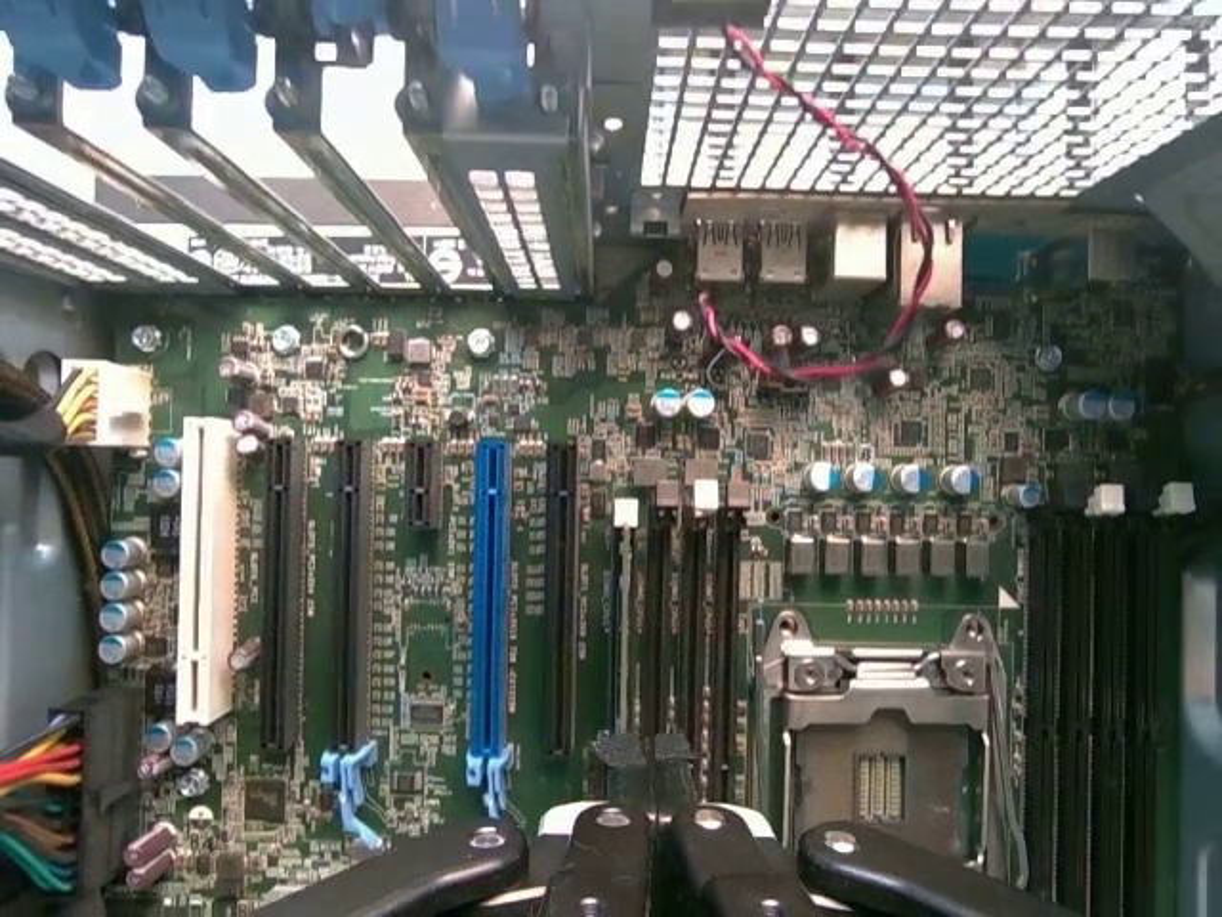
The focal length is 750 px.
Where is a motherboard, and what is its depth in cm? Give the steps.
Location: (468, 543)
Edges: (141, 599), (1030, 563)
Apparent size = sqrt((1030 - 141)^2 + (599 - 563)^2) = 890 px
Actual size ≈ 27.0 cm
Distance = focal length * actual size / apparent size = 750 * 27.0 / 890 = 22.8 cm
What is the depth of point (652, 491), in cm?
22.5
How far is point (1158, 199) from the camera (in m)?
0.178
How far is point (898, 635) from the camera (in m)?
0.227
